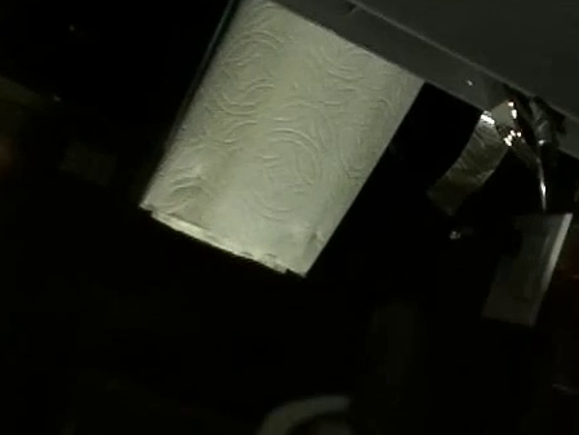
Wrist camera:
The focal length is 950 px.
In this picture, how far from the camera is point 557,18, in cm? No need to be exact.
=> approximately 51 cm
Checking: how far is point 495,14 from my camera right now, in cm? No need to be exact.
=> approximately 50 cm
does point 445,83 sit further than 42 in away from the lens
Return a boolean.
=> false
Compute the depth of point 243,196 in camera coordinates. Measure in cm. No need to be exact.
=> approximately 65 cm
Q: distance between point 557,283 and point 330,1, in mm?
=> approximately 433 mm
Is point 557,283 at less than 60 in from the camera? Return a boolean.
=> true
